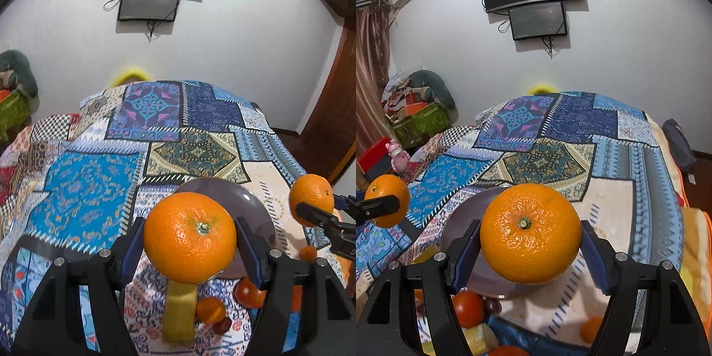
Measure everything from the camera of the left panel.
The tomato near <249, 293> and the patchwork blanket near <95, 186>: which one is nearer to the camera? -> tomato
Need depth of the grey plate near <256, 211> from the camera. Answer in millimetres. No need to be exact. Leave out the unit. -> 294
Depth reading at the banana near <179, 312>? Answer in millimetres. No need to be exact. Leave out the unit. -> 143
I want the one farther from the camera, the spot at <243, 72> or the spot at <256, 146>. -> spot at <243, 72>
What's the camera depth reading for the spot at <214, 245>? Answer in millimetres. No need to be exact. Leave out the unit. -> 86
